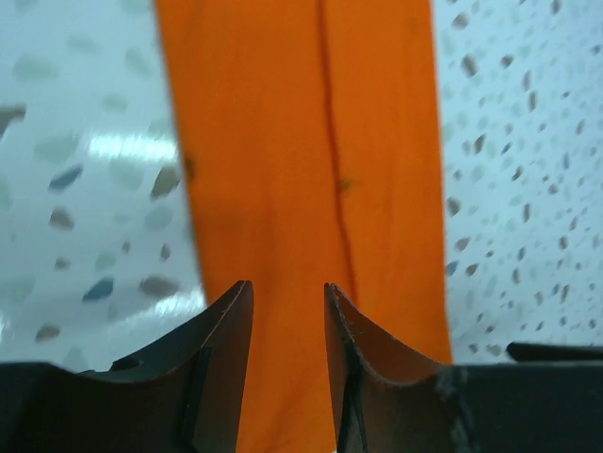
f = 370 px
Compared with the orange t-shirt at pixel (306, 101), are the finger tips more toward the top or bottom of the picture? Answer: Bottom
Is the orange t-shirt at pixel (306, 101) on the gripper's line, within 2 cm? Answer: Yes
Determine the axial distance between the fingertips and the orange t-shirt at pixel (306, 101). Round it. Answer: 14 cm
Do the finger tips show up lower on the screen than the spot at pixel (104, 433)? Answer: No
